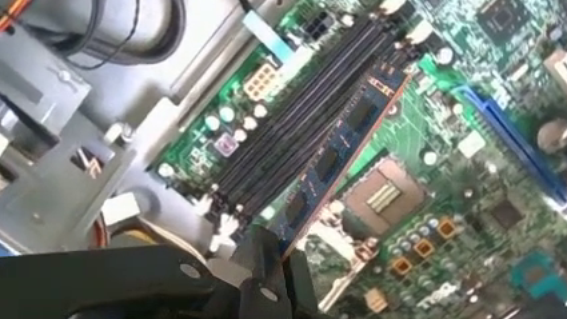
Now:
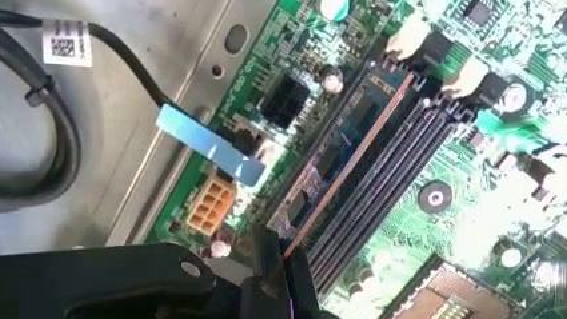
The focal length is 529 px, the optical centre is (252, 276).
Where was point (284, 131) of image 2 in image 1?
[312, 46]
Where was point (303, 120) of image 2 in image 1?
[324, 42]
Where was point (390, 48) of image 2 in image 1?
[382, 6]
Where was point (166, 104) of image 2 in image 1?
[251, 10]
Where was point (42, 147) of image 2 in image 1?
[156, 27]
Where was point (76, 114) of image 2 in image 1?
[185, 10]
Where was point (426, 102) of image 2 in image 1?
[396, 44]
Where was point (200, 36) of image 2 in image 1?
out of view
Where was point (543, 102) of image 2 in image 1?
[461, 62]
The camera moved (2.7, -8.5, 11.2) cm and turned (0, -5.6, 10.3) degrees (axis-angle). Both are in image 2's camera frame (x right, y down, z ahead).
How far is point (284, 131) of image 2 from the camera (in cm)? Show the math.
Same point in image 1: (312, 46)
Lens distortion: small
With the camera's turn undone = (312, 46) rotated by (0, 5.6, -10.3) degrees = (322, 31)
Shift in y = 31 - 131 = -100 px
Pixels from centre = 31 - 276 = -245 px
Depth = (focal length * move down - pixels from centre * move ahead) / shift = (529 * (-8.5) - (-245) * 11.2) / (-100) = (-4496.5 - (-2744)) / (-100) = -1752.5 / (-100) = 17.5 cm
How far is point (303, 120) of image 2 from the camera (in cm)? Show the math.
Same point in image 1: (324, 42)
Lens distortion: small
With the camera's turn undone = (324, 42) rotated by (0, 5.6, -10.3) degrees = (333, 25)
Shift in y = 25 - 120 = -95 px
Pixels from centre = 25 - 276 = -251 px
Depth = (focal length * move down - pixels from centre * move ahead) / shift = (529 * (-8.5) - (-251) * 11.2) / (-95) = (-4496.5 - (-2811.2)) / (-95) = -1685.3 / (-95) = 17.7 cm
